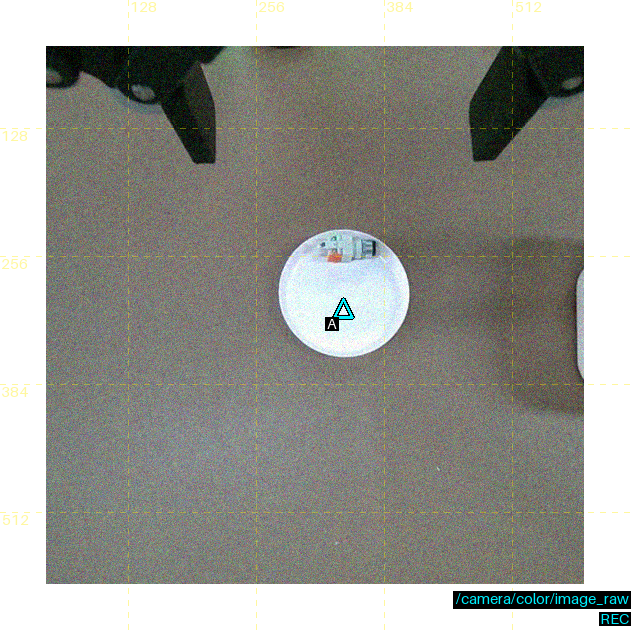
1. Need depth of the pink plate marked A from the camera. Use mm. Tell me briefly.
Estimated at 618mm.
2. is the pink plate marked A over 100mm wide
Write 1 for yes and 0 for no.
1
